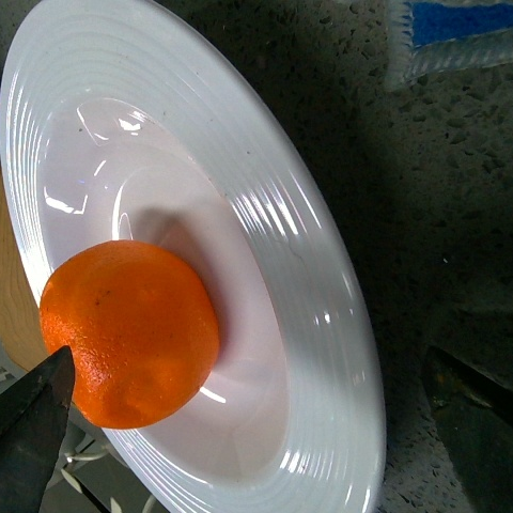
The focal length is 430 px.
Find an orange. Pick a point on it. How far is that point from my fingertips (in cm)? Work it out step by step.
Where the fingertips would meet: at (238, 357), depth ≈ 10.0 cm
Orange: at (131, 309), depth ≈ 14.3 cm
Forward = object depth − fingertip depth = 14.3 − 10.0 = 4.3 cm
Right of the fingertips ≈ -3.2 cm
Down from the fingertips ≈ -0.7 cm
Straight-line distance = √(forward² + right² + down²) = √(4.3² + (-3.2)² + (-0.7)²) = 5.4 cm
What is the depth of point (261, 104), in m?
0.084
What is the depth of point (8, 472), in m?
0.072
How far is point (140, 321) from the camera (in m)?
0.142
